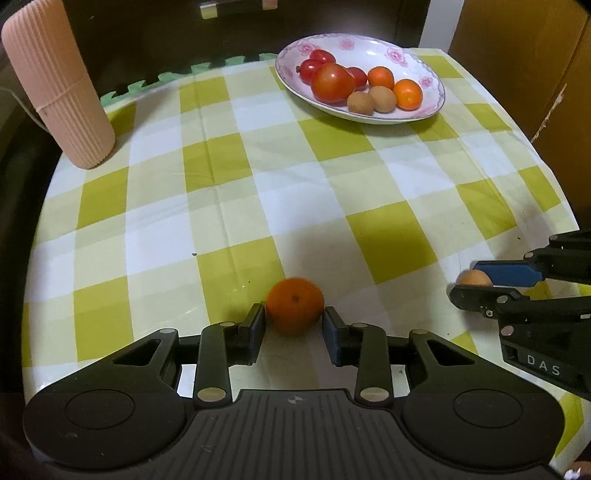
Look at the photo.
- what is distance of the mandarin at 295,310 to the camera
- approximately 14.3 cm
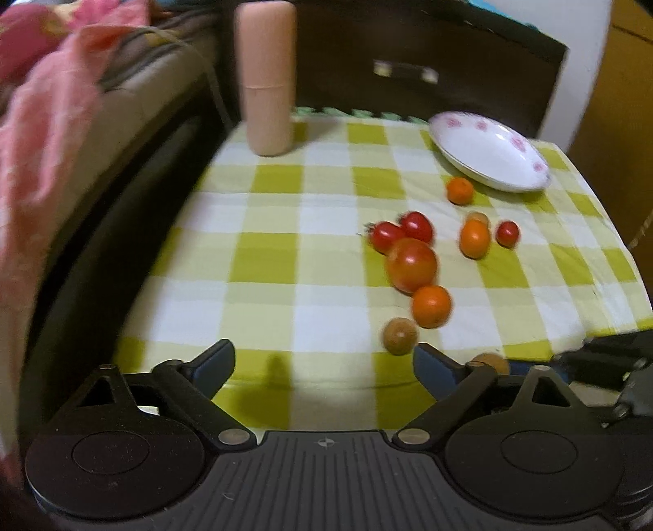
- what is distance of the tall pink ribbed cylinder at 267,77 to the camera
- approximately 27.0 cm
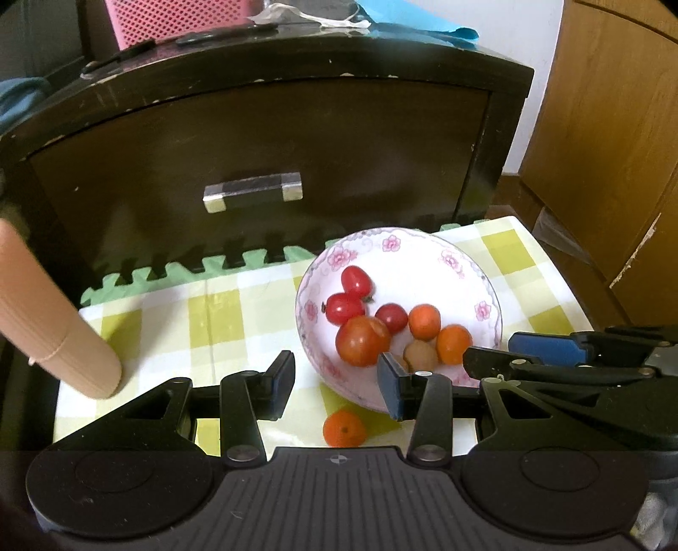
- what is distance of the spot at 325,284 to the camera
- approximately 29.7 cm
